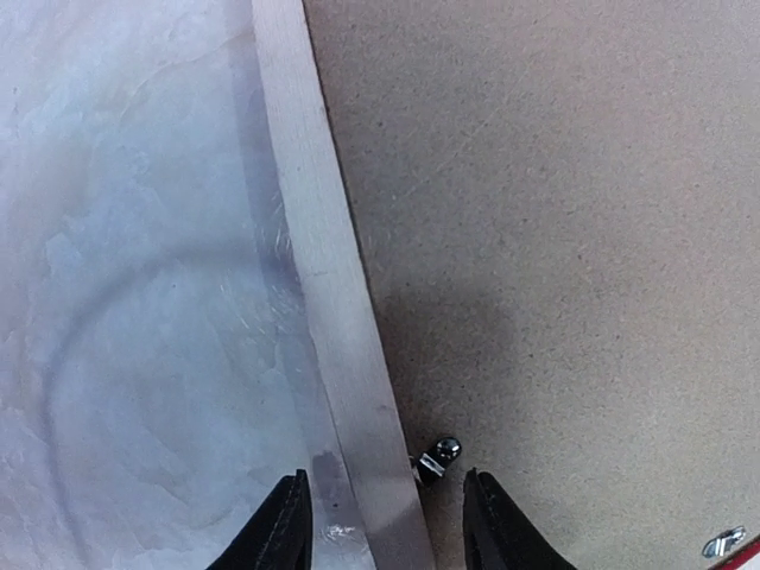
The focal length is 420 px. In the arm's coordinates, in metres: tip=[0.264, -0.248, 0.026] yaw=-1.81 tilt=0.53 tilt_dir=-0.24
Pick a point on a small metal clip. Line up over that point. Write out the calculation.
Small metal clip: at (437, 457)
Going straight down, the gripper lands at: (386, 491)
Error right in the picture ≈ 0.014 m
Error up in the picture ≈ 0.005 m
Picture right, in the arm's axes = (cos(yaw), sin(yaw)) = (cos(-1.81), sin(-1.81)) = (-0.237, -0.972)
Picture up, in the arm's axes = (-sin(yaw), cos(yaw)) = (0.972, -0.237)
Move = error right × picture right + error up × picture up = 0.014 × (-0.237, -0.972) + 0.005 × (0.972, -0.237) = (0.002, -0.015) m
Goal = tip + move = (0.264, -0.248) + (0.002, -0.015) = (0.266, -0.263) m
Distance to move = √(0.002² + (-0.015)²) = 0.015 m
Lined up to begin with (within 0.02 m)? 0.015 < 0.02, so yes
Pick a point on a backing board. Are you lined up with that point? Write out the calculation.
Backing board: at (558, 214)
Going straight down, the gripper lands at: (386, 491)
Error right in the picture ≈ 0.050 m
Error up in the picture ≈ 0.070 m
Picture right, in the arm's axes = (cos(yaw), sin(yaw)) = (cos(-1.81), sin(-1.81)) = (-0.237, -0.972)
Picture up, in the arm's axes = (-sin(yaw), cos(yaw)) = (0.972, -0.237)
Move = error right × picture right + error up × picture up = 0.050 × (-0.237, -0.972) + 0.070 × (0.972, -0.237) = (0.056, -0.065) m
Goal = tip + move = (0.264, -0.248) + (0.056, -0.065) = (0.320, -0.313) m
Distance to move = √(0.056² + (-0.065)²) = 0.086 m
Lined up (within 0.02 m)? 0.086 ≥ 0.02, so no
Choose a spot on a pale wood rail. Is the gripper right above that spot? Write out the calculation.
Pale wood rail: at (339, 309)
Going straight down, the gripper lands at: (386, 491)
Error right in the picture ≈ -0.009 m
Error up in the picture ≈ 0.045 m
Picture right, in the arm's axes = (cos(yaw), sin(yaw)) = (cos(-1.81), sin(-1.81)) = (-0.237, -0.972)
Picture up, in the arm's axes = (-sin(yaw), cos(yaw)) = (0.972, -0.237)
Move = error right × picture right + error up × picture up = -0.009 × (-0.237, -0.972) + 0.045 × (0.972, -0.237) = (0.046, -0.002) m
Goal = tip + move = (0.264, -0.248) + (0.046, -0.002) = (0.310, -0.250) m
Distance to move = √(0.046² + (-0.002)²) = 0.046 m
Lined up (within 0.02 m)? 0.046 ≥ 0.02, so no
